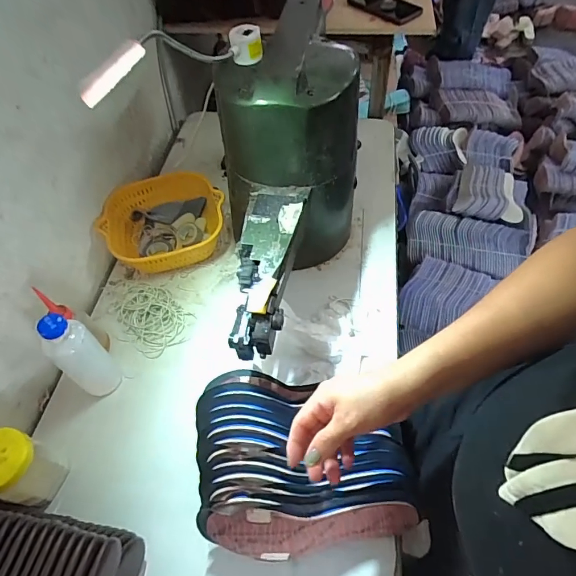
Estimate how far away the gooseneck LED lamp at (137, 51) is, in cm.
42.7
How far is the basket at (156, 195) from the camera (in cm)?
77.1
